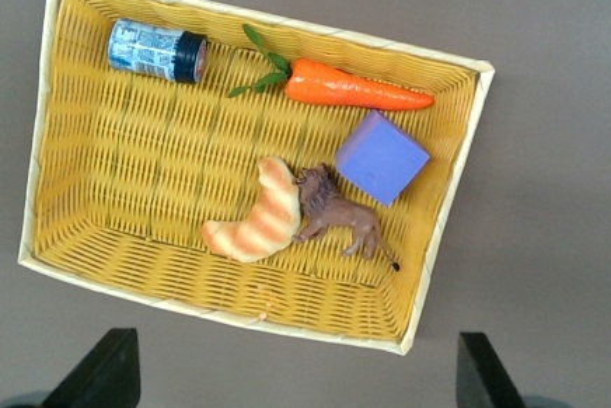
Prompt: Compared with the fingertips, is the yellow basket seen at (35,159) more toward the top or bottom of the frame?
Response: top

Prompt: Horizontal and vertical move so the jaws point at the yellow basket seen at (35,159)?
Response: left: 10.5in, up: 0.4in

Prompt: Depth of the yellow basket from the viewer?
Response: approximately 19.6in

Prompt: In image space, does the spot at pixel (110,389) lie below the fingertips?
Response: yes

